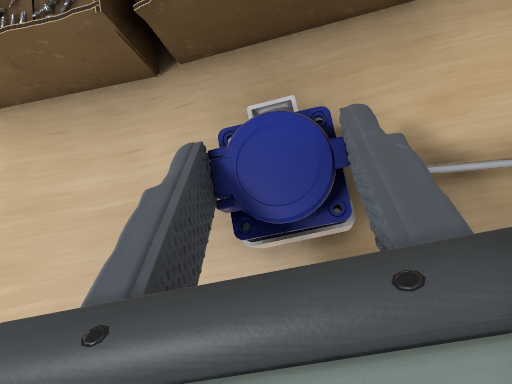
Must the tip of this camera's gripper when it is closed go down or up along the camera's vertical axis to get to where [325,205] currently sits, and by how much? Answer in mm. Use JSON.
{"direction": "down", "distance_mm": 22}

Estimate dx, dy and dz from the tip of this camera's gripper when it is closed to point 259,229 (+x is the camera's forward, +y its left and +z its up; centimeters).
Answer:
(0.6, 0.7, -3.2)

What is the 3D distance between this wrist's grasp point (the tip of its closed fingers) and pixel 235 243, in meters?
0.085

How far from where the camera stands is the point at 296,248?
24.8cm

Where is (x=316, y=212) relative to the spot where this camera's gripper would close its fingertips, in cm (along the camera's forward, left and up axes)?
(0.3, -1.7, -2.5)

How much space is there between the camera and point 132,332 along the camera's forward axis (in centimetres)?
7.3

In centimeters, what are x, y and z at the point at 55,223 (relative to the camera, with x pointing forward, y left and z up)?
(27.5, 12.1, -1.9)

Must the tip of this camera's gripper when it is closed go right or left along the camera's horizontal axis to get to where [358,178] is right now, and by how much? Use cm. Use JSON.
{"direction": "right", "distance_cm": 2.4}

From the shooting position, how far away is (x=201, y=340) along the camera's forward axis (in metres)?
0.067

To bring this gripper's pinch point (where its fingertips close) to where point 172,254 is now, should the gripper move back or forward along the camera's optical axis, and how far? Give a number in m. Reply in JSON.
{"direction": "back", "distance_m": 0.061}

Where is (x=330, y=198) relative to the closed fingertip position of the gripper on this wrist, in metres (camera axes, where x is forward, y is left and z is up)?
(0.003, -0.023, -0.019)

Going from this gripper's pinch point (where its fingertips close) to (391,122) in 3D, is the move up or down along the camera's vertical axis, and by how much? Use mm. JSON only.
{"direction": "up", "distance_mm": 22}

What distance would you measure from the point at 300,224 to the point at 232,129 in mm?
51

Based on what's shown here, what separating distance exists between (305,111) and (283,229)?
5.2 centimetres

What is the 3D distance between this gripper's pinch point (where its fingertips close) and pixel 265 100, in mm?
87

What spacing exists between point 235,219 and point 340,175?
1.88 inches

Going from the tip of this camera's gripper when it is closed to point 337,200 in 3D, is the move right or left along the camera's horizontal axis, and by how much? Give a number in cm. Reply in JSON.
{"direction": "right", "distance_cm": 2.5}

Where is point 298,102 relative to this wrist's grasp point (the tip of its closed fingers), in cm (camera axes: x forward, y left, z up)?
(7.5, -1.6, 3.5)

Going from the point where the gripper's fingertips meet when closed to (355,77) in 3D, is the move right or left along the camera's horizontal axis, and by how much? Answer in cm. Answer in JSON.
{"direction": "right", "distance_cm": 4.8}

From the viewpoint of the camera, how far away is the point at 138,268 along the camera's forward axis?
10.9cm
